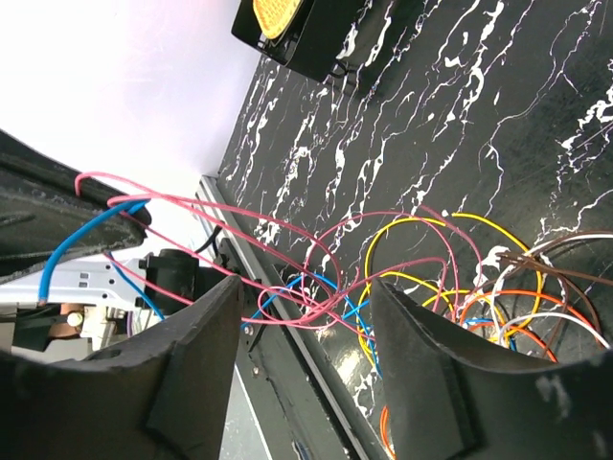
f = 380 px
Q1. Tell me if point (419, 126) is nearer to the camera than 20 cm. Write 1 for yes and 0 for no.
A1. 0

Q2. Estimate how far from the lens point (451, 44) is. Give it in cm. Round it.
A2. I'd say 32 cm.

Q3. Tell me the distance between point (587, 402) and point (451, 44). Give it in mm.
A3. Around 352 mm, point to point.

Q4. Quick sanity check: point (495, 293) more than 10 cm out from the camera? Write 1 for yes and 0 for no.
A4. 1

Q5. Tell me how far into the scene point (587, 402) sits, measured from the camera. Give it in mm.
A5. It's 37 mm away.

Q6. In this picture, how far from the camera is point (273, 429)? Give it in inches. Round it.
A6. 18 in or so.

